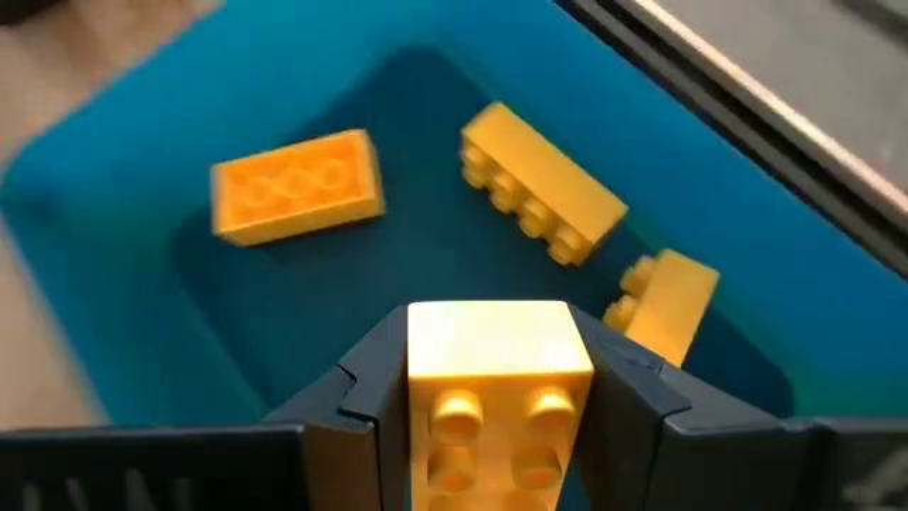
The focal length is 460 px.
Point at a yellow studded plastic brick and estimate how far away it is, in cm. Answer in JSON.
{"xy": [500, 383], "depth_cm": 7.6}
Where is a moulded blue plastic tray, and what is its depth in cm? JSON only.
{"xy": [128, 169], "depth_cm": 18.9}
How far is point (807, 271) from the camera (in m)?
0.135
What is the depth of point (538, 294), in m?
0.195
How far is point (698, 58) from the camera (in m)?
0.198
